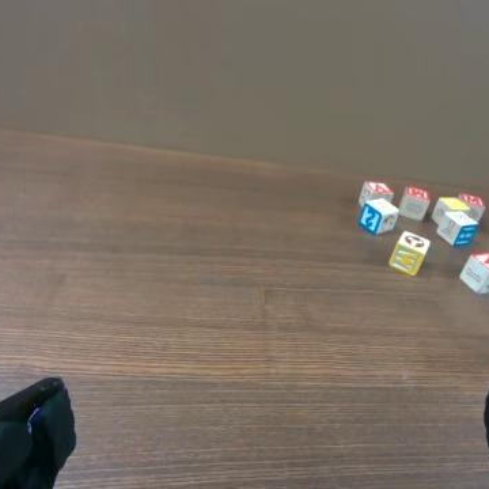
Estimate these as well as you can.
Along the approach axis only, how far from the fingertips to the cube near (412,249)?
~32.7 cm

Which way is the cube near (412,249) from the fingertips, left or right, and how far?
right: 12.5 cm

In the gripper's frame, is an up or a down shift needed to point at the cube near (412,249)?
down

